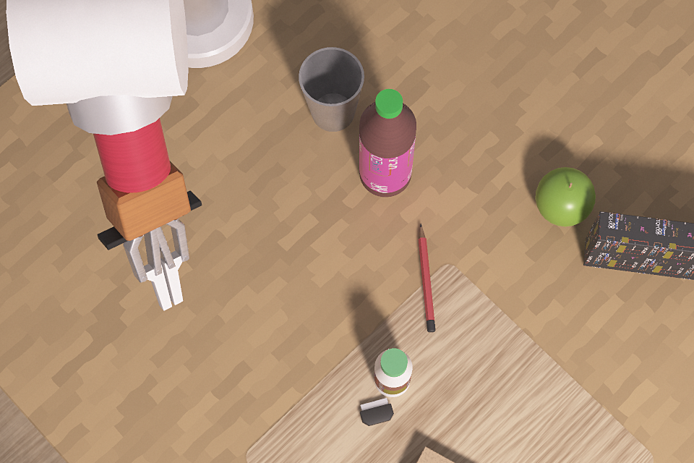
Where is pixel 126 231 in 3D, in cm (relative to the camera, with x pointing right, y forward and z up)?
(-18.5, 103.0, 0.0)

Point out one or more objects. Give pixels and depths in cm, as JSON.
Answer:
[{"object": "pencil", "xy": [426, 281], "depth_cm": 148.0}, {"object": "cup", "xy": [332, 86], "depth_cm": 155.7}]

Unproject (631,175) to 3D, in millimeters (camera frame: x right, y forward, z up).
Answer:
(356, 1534, 70)

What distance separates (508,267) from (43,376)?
57.4 centimetres

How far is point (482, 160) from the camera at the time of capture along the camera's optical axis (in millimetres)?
1543

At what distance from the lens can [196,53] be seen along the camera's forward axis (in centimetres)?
155.8

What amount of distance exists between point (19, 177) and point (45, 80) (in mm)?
663

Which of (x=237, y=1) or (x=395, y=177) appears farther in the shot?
(x=237, y=1)

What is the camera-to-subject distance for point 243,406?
4.730 ft

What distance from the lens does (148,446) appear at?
1.43 metres

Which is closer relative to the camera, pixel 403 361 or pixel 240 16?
pixel 403 361

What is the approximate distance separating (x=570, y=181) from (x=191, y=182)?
466 millimetres

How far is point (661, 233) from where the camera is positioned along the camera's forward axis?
1.41 metres

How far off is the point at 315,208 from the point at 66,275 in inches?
12.45

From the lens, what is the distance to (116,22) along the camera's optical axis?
2.920ft

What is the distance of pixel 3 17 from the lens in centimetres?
268.3

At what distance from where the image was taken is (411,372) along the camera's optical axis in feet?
4.55
